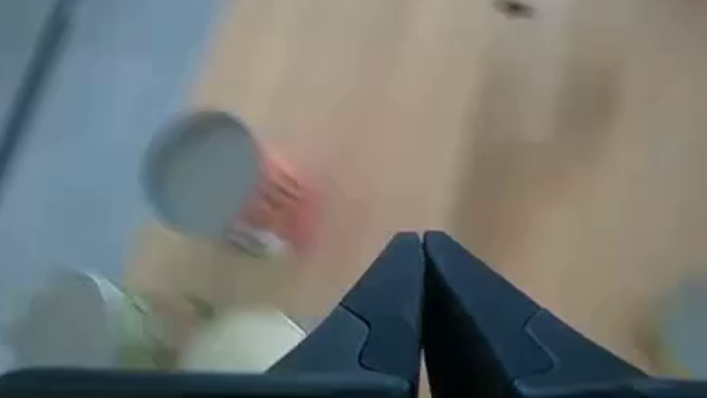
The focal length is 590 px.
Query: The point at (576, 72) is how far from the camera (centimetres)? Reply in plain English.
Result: It's 48.8 centimetres away.
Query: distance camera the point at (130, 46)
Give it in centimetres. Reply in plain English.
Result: Its depth is about 167.1 centimetres.
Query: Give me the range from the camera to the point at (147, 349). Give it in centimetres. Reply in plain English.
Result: Estimated at 28.1 centimetres.
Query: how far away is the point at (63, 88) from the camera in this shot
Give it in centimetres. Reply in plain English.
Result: It's about 170.0 centimetres away.
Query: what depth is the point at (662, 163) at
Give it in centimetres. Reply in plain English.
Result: Roughly 45.2 centimetres from the viewpoint.
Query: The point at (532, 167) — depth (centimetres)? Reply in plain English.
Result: It's 47.8 centimetres away.
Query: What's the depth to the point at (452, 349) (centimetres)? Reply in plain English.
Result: Maybe 8.3 centimetres.
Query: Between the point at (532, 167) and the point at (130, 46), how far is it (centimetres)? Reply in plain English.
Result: That's roughly 148.5 centimetres.
